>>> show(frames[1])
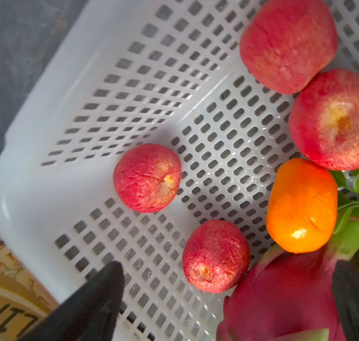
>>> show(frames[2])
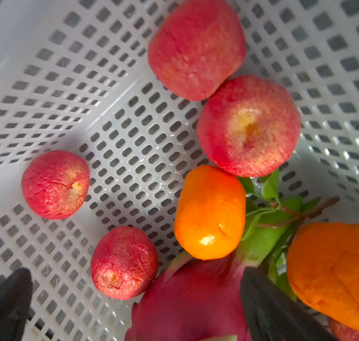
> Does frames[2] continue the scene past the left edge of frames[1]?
no
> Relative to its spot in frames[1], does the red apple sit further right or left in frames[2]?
left
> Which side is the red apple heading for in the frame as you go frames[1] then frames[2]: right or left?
left
